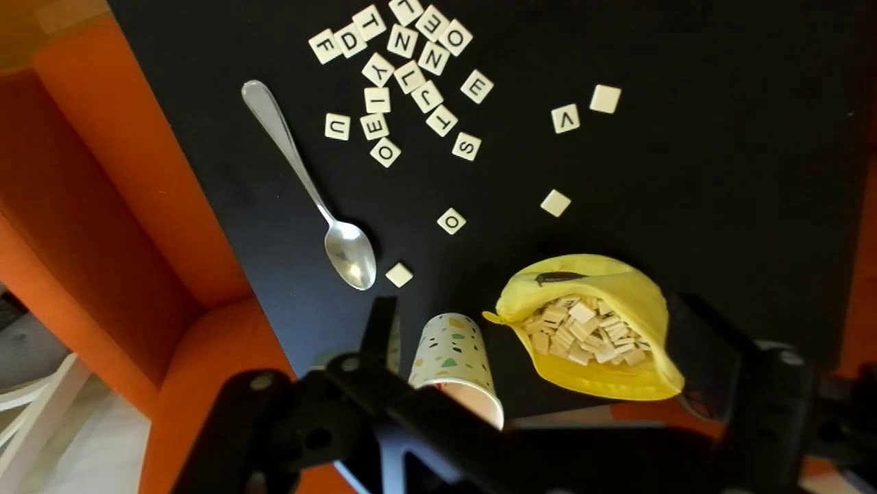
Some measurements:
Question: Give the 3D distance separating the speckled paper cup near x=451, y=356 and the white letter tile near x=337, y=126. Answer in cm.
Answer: 21 centimetres.

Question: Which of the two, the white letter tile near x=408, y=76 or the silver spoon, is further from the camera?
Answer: The silver spoon.

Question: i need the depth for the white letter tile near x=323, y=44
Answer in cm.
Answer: 38 centimetres.

